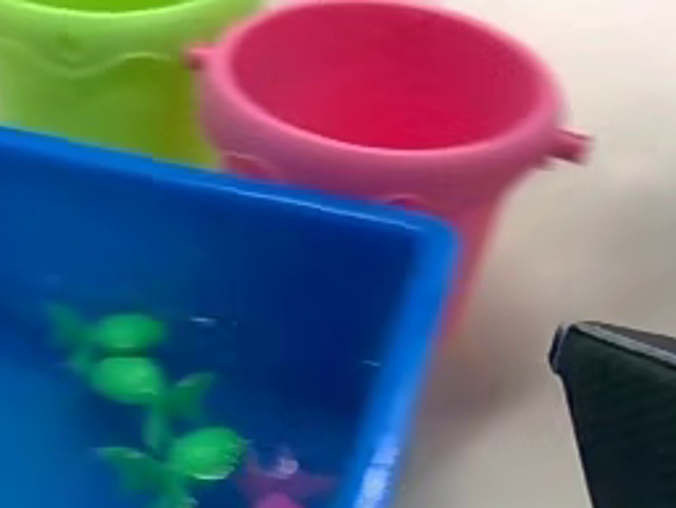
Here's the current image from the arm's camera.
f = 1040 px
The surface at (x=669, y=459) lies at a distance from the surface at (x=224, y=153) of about 10.0 inches.
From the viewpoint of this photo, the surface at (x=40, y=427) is 12.1 inches away.
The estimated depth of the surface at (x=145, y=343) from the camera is 13.1 inches.
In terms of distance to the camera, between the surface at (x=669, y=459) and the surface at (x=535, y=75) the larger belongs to the surface at (x=535, y=75).
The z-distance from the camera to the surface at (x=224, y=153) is 12.9 inches.
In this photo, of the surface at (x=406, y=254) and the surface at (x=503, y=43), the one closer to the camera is the surface at (x=406, y=254).
